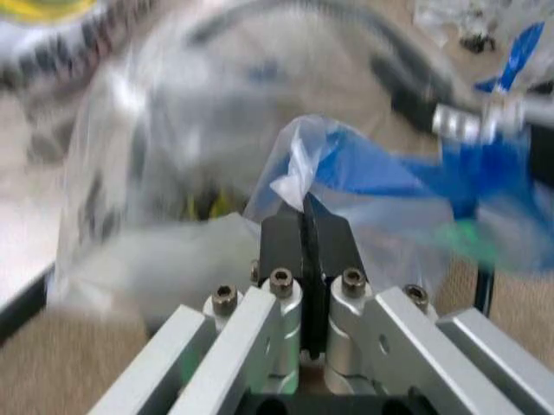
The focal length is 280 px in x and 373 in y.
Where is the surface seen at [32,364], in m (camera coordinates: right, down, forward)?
(-0.387, 0.184, 0.443)

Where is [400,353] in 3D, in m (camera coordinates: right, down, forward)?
(0.031, 0.026, 0.069)

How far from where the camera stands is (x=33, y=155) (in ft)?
0.954

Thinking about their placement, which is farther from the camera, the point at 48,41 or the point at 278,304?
the point at 48,41

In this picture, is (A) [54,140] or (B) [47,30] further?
(A) [54,140]

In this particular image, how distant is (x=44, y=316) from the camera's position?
0.468 meters

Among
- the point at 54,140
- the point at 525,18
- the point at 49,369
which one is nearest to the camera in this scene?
the point at 54,140

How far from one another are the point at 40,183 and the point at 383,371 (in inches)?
15.18

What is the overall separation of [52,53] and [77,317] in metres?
0.353

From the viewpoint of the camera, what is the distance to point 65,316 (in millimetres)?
471

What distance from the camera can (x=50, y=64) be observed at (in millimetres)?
256

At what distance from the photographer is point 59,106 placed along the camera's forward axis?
0.278m

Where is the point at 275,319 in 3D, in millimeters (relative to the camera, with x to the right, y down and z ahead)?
(0, 23, 79)

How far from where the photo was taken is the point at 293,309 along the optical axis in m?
0.085

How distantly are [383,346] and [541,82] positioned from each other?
0.945 metres

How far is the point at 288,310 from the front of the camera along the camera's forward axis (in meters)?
0.084

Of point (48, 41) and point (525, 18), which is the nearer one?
point (48, 41)

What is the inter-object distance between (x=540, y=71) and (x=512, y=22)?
15.2cm

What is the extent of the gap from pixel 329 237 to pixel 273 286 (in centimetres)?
3.1

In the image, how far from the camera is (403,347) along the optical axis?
2.66 inches

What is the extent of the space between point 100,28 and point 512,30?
0.993m

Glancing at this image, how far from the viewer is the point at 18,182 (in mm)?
305

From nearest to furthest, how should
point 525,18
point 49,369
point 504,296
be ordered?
point 49,369
point 504,296
point 525,18
